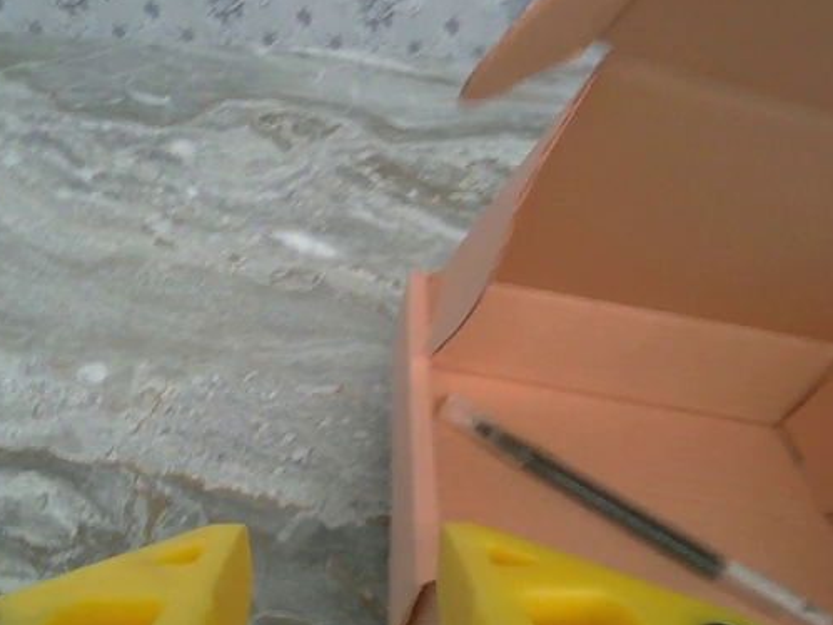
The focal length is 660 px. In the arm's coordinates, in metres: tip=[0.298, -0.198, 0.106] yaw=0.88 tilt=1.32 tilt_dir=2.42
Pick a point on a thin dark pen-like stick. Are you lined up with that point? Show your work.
Thin dark pen-like stick: at (626, 513)
Going straight down, the gripper lands: below the image
Error right in the image: about 0.092 m
Error up in the image: about 0.061 m
Image right, in the arm's axes = (cos(yaw), sin(yaw)) = (cos(0.88), sin(0.88)) = (0.637, 0.771)
Image up, in the arm's axes = (-sin(yaw), cos(yaw)) = (-0.771, 0.637)
Move = error right * image right + error up * image up = 0.092 * (0.637, 0.771) + 0.061 * (-0.771, 0.637) = (0.012, 0.110) m
Target = tip + move = (0.298, -0.198) + (0.012, 0.110) = (0.310, -0.088) m
Length of the move = sqrt(0.012^2 + 0.110^2) = 0.111 m
Lined up (within 0.02 m)? 0.111 >= 0.02, so no
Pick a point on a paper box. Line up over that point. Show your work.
Paper box: at (661, 463)
Going straight down, the gripper lands: below the image
Error right in the image: about 0.113 m
Error up in the image: about 0.083 m
Image right, in the arm's axes = (cos(yaw), sin(yaw)) = (cos(0.88), sin(0.88)) = (0.637, 0.771)
Image up, in the arm's axes = (-sin(yaw), cos(yaw)) = (-0.771, 0.637)
Move = error right * image right + error up * image up = 0.113 * (0.637, 0.771) + 0.083 * (-0.771, 0.637) = (0.008, 0.140) m
Target = tip + move = (0.298, -0.198) + (0.008, 0.140) = (0.306, -0.058) m
Length of the move = sqrt(0.008^2 + 0.140^2) = 0.140 m
Lined up before moving (within 0.02 m)? 0.140 >= 0.02, so no
